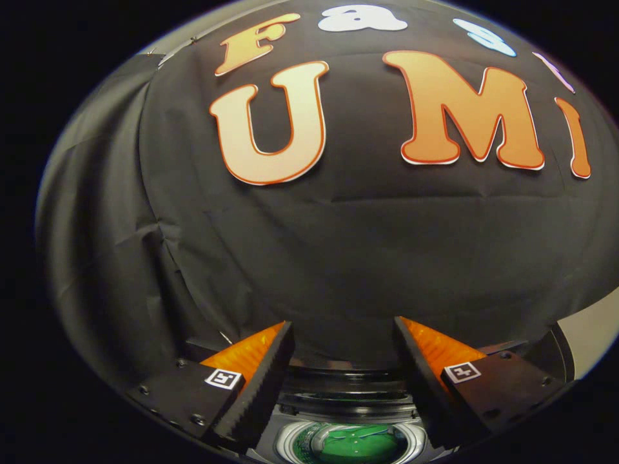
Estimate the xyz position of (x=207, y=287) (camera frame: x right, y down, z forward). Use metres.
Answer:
(-0.334, 0.198, 0.606)

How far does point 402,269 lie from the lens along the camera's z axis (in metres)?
0.455

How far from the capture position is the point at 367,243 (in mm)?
458

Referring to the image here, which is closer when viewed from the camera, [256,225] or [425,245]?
[425,245]

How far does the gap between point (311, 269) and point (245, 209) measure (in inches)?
9.56

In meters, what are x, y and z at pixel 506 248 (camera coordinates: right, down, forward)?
(0.474, 0.041, 0.347)

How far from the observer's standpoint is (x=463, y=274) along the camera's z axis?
0.409m

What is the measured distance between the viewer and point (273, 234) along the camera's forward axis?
1.734ft

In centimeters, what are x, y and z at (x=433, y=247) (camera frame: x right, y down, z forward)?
(27.5, 3.9, 41.2)

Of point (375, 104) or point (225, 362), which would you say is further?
point (375, 104)

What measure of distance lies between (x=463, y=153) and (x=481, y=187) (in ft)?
0.312

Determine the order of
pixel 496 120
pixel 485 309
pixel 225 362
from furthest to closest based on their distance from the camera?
1. pixel 485 309
2. pixel 496 120
3. pixel 225 362

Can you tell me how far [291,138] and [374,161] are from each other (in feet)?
0.607

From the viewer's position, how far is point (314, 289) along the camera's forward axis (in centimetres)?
55.3

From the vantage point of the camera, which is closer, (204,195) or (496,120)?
(496,120)

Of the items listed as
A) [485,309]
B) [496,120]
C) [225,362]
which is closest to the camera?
[225,362]

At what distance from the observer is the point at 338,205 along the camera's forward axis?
1.465 ft

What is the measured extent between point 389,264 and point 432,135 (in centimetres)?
34.5

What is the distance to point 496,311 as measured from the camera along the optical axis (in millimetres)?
403

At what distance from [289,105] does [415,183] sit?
33.5cm

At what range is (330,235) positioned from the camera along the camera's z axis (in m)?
0.480

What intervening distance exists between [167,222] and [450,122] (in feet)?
2.520

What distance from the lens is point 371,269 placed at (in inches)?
18.86
